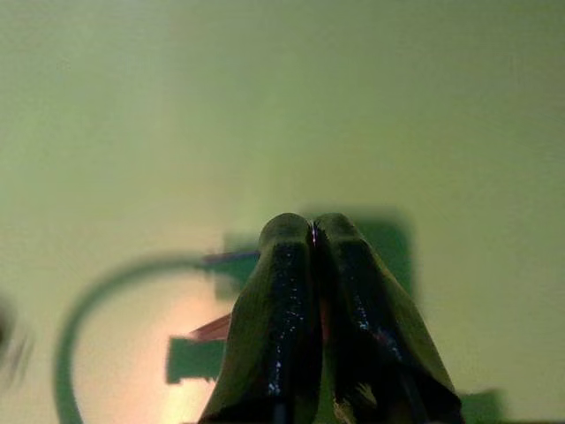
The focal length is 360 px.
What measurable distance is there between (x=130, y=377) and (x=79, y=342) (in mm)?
20

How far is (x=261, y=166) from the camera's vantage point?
0.470 ft

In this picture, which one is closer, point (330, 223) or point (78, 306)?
point (330, 223)

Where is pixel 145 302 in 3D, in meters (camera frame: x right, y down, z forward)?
(-0.046, 0.032, 0.120)

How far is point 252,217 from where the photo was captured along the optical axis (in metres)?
0.135

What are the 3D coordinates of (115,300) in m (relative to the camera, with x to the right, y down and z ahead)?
(-0.056, 0.031, 0.119)

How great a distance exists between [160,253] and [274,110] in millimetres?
77

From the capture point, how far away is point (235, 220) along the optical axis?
0.133 metres

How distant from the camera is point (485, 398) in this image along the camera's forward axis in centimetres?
11.6

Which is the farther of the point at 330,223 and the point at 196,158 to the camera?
the point at 196,158

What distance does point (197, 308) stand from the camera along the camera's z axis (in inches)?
4.76

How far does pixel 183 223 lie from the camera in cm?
13.1

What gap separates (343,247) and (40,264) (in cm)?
10.8

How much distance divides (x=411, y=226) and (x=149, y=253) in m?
0.098

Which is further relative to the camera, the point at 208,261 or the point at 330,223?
the point at 208,261

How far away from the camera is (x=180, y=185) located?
0.137m

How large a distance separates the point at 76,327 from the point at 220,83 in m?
0.111

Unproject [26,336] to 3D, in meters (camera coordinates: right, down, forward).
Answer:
(-0.082, 0.041, 0.114)

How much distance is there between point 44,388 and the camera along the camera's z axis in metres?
0.110

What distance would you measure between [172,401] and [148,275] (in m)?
0.041

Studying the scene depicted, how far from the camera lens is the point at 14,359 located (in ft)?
0.367
